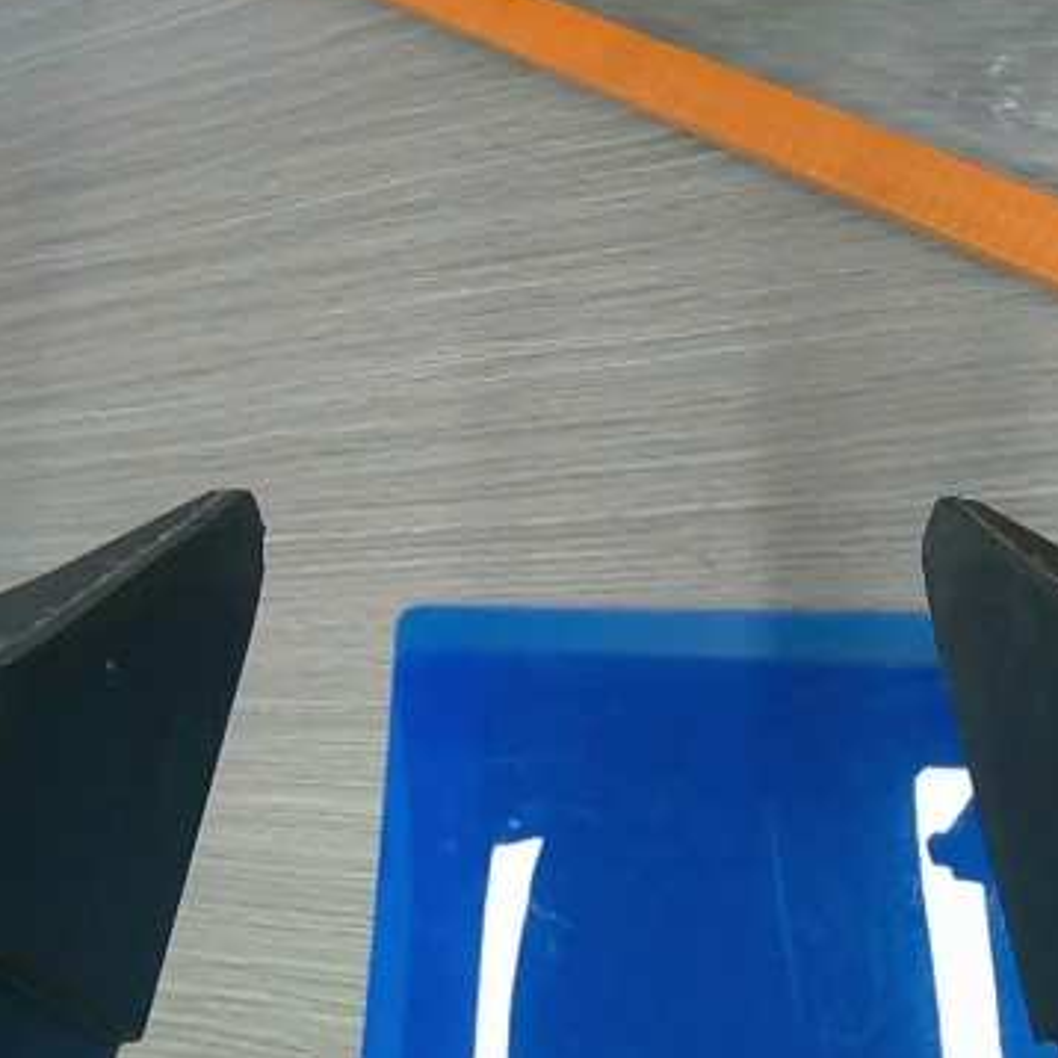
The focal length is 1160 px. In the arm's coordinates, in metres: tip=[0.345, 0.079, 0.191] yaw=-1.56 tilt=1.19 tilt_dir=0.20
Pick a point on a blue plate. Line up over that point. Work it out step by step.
Blue plate: pixel (684, 849)
Where the gripper would land: (871, 616)
Offset right in the image ≈ -0.053 m
Offset up in the image ≈ -0.059 m
Image right, in the arm's axes = (cos(yaw), sin(yaw)) = (cos(-1.56), sin(-1.56)) = (0.011, -1.000)
Image up, in the arm's axes = (-sin(yaw), cos(yaw)) = (1.000, 0.011)
Move = offset right × image right + offset up × image up = -0.053 × (0.011, -1.000) + (-0.059) × (1.000, 0.011) = (-0.060, 0.052) m
Goal = tip + move = (0.345, 0.079) + (-0.060, 0.052) = (0.285, 0.131) m
Length of the move = √((-0.060)² + 0.052²) = 0.079 m
Lined up before moving (within 0.02 m)? 0.079 ≥ 0.02, so no
